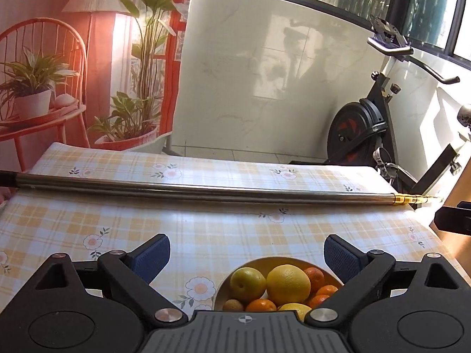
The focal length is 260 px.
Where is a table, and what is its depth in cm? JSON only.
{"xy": [215, 237], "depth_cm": 41.7}
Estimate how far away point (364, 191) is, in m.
0.636
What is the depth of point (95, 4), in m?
0.653
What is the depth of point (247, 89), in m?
1.504
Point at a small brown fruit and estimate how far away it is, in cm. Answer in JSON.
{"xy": [233, 305], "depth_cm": 28.9}
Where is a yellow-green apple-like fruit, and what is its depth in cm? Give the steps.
Position in the image: (247, 283)
Endpoints: (230, 276), (264, 293)
Apparent span = √((264 - 230)² + (293 - 276)²) = 38 px
Actual span ≈ 4.7 cm
Distance from the camera = focal length · actual span / apparent span = 260 · 4.7 / 38 = 32.2 cm
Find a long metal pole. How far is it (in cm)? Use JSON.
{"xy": [194, 191], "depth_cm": 46.7}
